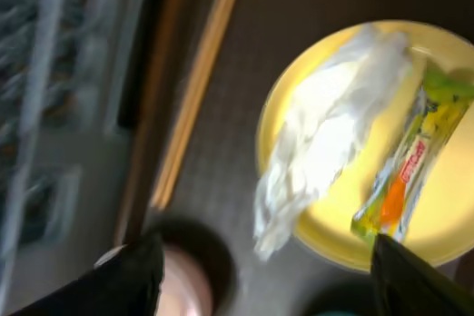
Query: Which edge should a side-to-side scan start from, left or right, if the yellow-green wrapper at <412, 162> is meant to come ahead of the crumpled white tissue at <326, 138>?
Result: right
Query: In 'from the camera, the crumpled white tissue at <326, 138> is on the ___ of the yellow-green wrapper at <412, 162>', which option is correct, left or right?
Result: left
